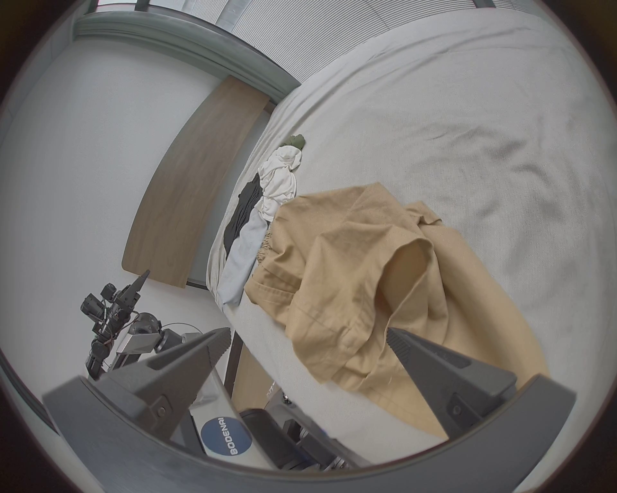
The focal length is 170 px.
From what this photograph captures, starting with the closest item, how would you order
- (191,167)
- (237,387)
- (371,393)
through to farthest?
1. (371,393)
2. (191,167)
3. (237,387)

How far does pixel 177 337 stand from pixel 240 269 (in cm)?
27.7

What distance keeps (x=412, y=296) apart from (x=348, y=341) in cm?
7.5

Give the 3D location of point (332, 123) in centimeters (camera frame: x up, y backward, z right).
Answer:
(33.7, -38.7, 6.7)

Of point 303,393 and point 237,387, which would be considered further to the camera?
point 237,387

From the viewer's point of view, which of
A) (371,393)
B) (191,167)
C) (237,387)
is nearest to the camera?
(371,393)

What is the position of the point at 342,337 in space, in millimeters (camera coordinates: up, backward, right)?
(-86, -146, 33)

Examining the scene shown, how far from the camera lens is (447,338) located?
108 millimetres

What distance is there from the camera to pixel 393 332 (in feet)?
0.270

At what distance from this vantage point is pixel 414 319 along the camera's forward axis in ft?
0.370

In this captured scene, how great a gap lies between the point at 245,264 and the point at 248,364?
1.040m

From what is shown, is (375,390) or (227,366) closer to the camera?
(375,390)

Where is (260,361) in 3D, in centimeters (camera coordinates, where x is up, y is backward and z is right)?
(-25.5, -31.9, -10.6)

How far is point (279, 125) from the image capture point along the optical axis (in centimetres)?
73.0

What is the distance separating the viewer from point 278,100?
3.447 ft

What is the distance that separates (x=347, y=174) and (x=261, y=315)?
345 millimetres

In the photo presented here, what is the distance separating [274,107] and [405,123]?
1.354 metres

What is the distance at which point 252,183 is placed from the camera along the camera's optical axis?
24.58 inches

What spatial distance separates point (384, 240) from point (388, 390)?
155 mm

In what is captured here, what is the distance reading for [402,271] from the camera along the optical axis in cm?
11.1

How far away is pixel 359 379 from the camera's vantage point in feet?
0.514

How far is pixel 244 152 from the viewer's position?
40.79 inches

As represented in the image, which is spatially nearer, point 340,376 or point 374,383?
point 374,383
